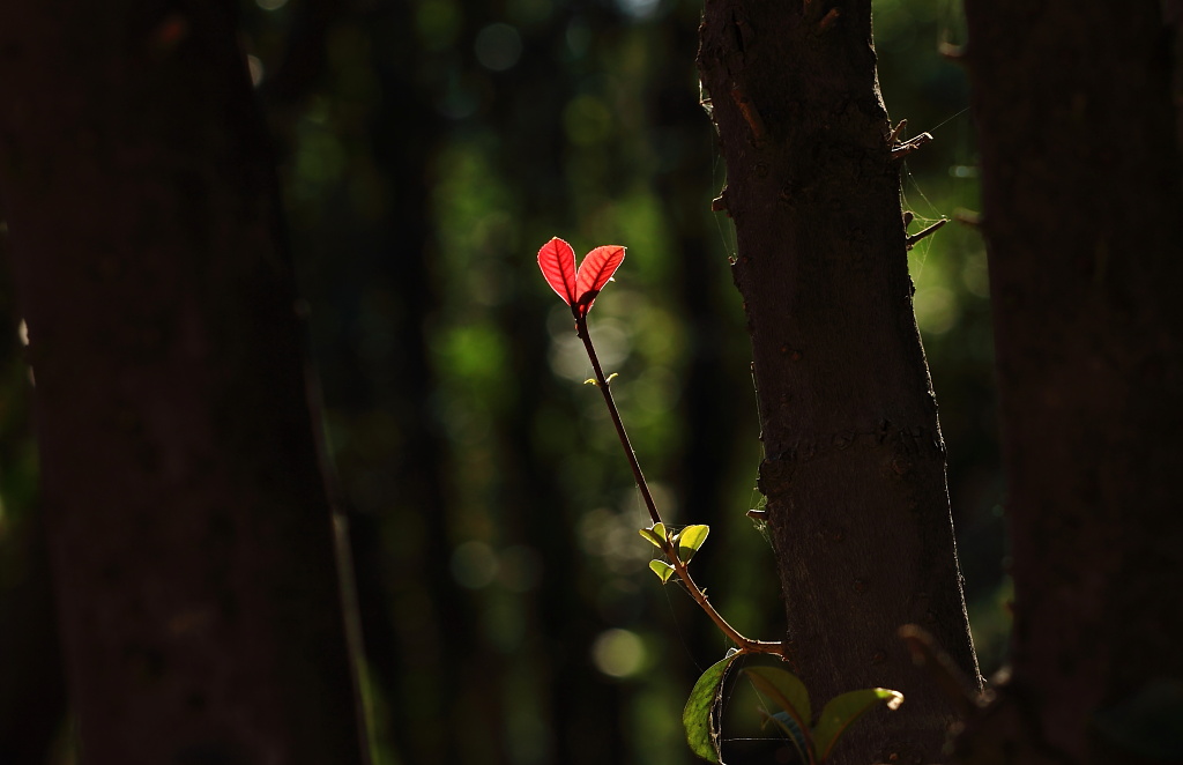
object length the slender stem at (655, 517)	17.6 cm
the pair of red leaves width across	3.7 cm
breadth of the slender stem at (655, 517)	0.4 cm
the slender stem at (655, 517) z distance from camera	71.6 cm
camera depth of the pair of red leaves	77.2 cm
